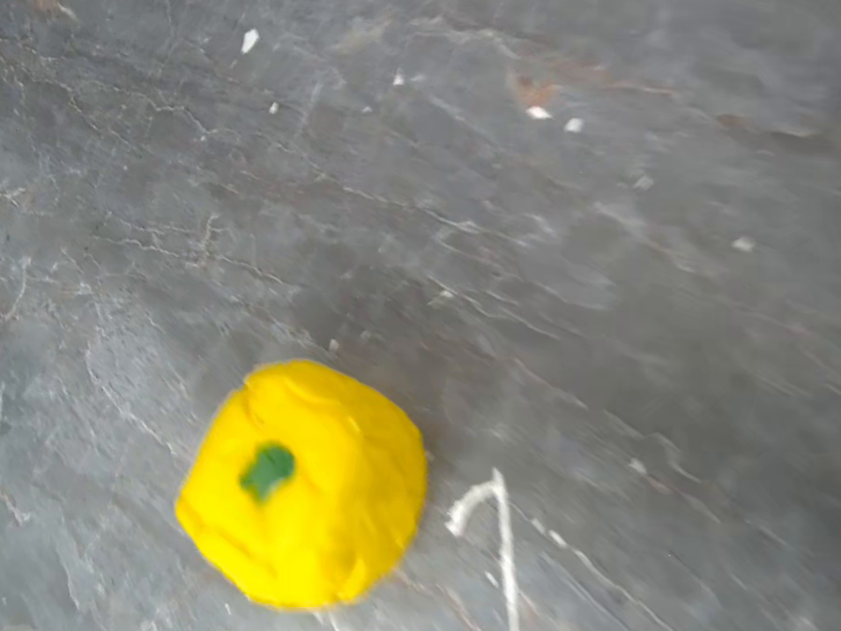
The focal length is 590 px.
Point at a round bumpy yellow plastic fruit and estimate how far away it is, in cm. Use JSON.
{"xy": [306, 482], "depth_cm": 15.0}
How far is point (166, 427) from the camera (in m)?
0.228
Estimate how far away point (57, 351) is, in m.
0.242
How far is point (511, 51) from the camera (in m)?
0.223
